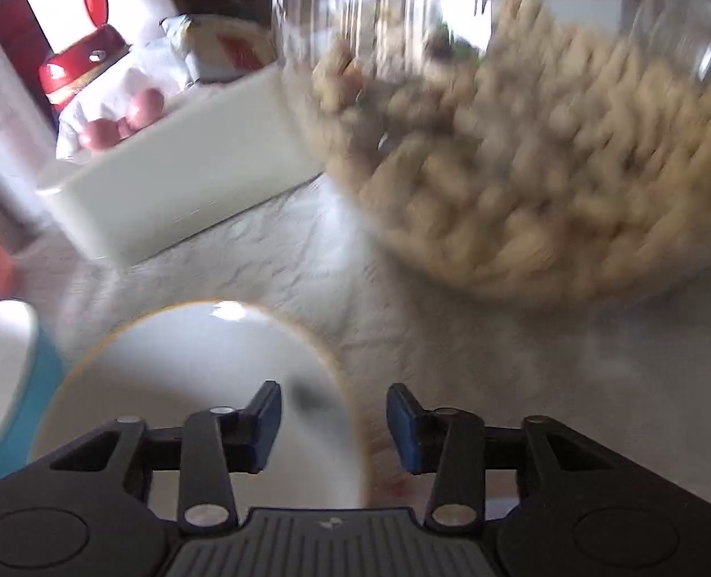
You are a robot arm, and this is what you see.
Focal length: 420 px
which nearer the surface at (131, 409) or the surface at (622, 236): surface at (622, 236)
the surface at (60, 108) camera range (millimetres): 848
closer one (the surface at (128, 126), the surface at (464, 452)): surface at (464, 452)
distance from camera to the surface at (124, 101) (millimetres): 240
